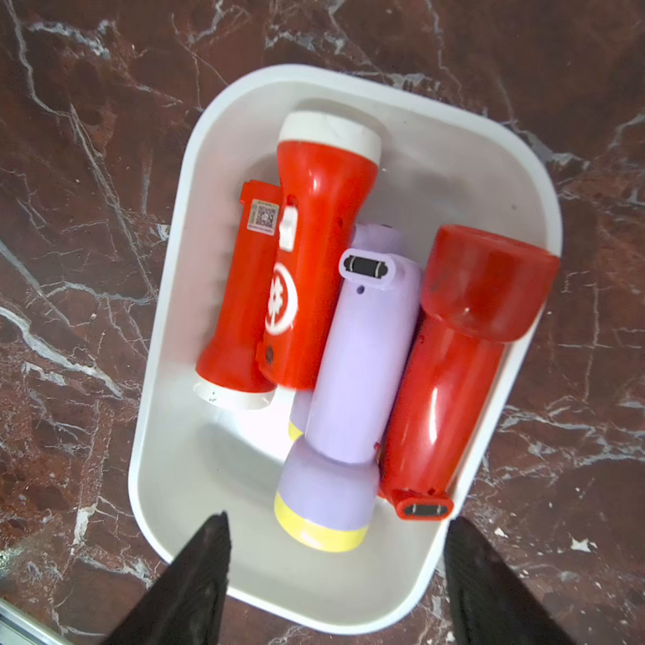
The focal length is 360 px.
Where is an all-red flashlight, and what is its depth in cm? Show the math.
Pixel: (450, 385)
Edges: (412, 520), (502, 236)
Size in the image = √((502 − 412)² + (520 − 236)²) = 298 px
True size ≈ 11.9 cm
Depth = focal length × true size ÷ size in the image = 360 × 11.9 ÷ 298 = 14.4 cm
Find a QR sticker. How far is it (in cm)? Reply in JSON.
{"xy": [264, 217], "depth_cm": 19.1}
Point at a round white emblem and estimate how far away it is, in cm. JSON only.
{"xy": [276, 306], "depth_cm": 17.7}
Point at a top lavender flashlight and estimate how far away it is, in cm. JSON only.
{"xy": [363, 358], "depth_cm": 15.6}
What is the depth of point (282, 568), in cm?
21.6
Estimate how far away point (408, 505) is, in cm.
16.1
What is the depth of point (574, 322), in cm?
21.1
